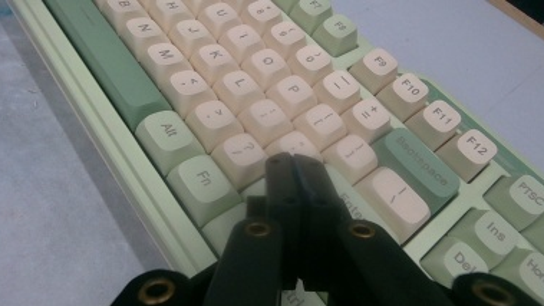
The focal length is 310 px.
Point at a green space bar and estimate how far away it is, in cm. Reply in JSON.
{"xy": [137, 99], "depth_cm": 11.8}
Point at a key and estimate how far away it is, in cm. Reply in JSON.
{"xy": [517, 197], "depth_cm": 12.2}
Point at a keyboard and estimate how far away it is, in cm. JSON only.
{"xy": [208, 85], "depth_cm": 13.4}
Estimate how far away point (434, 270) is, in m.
0.109
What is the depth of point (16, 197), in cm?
11.7
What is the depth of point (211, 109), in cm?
12.1
